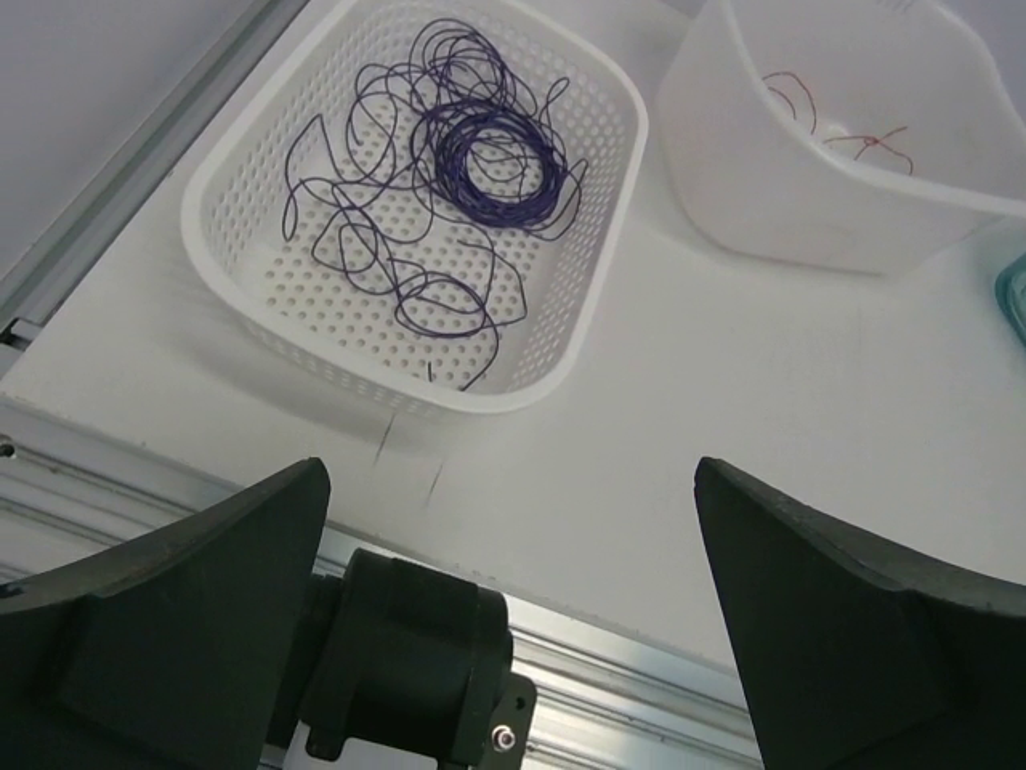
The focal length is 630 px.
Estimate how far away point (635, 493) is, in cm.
46.2
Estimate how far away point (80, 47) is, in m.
0.39
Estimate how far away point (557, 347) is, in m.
0.40
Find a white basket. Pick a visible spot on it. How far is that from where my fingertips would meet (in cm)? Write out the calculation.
Where the fingertips would meet: pixel (510, 467), depth ≈ 14.9 cm
White basket: pixel (533, 361), depth ≈ 42.5 cm
Ahead = object depth - fingertip depth = 42.5 - 14.9 = 27.6 cm
Right of the fingertips ≈ 1.2 cm
Down from the fingertips ≈ -3.9 cm
Total distance = sqrt(ahead^2 + right^2 + down^2) = sqrt(27.6^2 + 1.2^2 + (-3.9)^2) = 27.9 cm
